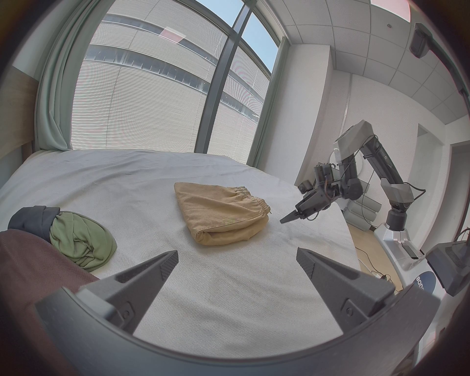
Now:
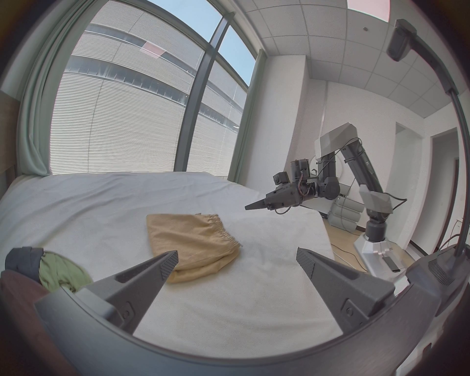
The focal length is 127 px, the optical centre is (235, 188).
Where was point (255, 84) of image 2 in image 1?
[277, 72]
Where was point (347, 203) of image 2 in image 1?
[365, 201]
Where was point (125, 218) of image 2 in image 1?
[151, 186]
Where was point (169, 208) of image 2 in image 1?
[195, 182]
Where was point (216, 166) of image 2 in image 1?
[234, 155]
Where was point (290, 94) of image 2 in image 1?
[313, 84]
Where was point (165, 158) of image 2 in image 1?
[185, 144]
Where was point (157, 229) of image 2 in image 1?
[187, 194]
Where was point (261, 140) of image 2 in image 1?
[281, 129]
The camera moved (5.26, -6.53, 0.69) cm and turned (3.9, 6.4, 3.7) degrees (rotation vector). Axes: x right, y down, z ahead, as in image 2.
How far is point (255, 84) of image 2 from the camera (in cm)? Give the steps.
In image 1: (277, 72)
Lens distortion: too large to triangulate
Depth ≈ 183.9 cm
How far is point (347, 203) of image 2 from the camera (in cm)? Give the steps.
In image 1: (365, 201)
Lens distortion: too large to triangulate
Depth ≈ 176.7 cm
